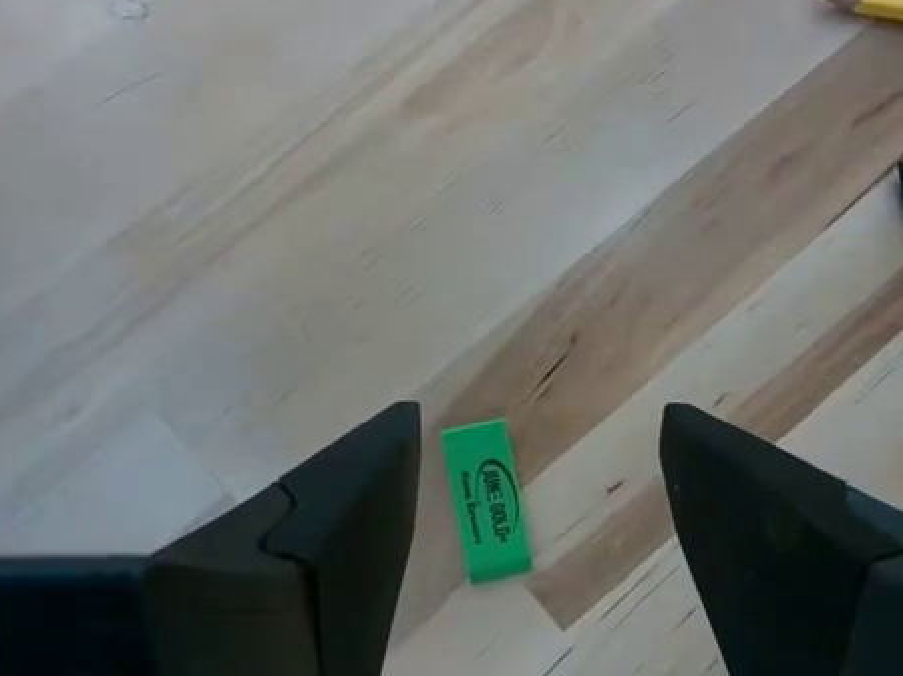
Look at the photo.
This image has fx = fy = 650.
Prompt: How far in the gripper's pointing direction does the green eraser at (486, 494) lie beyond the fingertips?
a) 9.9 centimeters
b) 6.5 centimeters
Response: b

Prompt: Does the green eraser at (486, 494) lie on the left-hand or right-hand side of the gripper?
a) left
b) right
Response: a

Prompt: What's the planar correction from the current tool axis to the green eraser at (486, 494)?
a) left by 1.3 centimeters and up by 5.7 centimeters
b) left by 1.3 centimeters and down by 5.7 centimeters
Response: b

